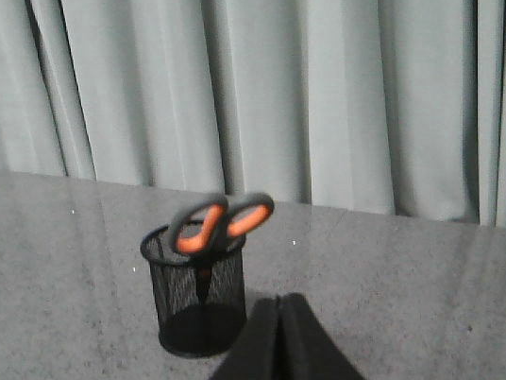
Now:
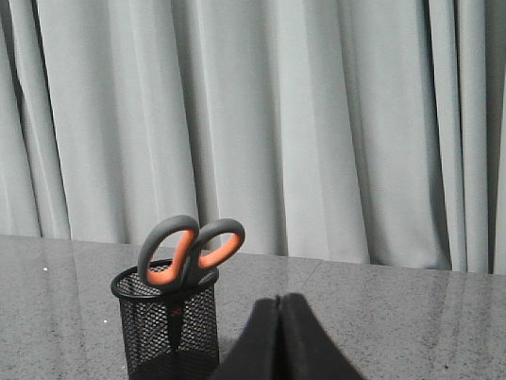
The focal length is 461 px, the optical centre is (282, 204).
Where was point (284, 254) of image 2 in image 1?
[308, 200]
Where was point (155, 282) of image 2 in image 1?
[184, 250]
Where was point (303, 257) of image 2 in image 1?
[327, 205]
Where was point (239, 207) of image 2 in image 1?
[262, 151]
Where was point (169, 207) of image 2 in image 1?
[192, 154]
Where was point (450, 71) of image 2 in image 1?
[496, 11]
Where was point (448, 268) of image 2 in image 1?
[476, 220]
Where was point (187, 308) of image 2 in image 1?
[215, 271]
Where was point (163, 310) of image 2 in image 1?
[192, 272]
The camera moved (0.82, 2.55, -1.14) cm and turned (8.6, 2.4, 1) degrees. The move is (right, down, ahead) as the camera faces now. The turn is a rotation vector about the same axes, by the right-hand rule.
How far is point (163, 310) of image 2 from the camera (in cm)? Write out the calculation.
Same point in image 1: (192, 272)
Lens distortion: small
Corrected for the turn = (192, 272) rotated by (-8.6, -2.4, -1) degrees = (170, 348)
Parallax in y = 348 - 310 = 38 px
Pixels from centre = 348 - 204 = 144 px
Depth = (focal length * move down - pixels from centre * move ahead) / parallax = (461 * 2.55 - 144 * (-1.14)) / 38 = (1175.55 - (-164.16)) / 38 = 1339.71 / 38 = 35.3 cm
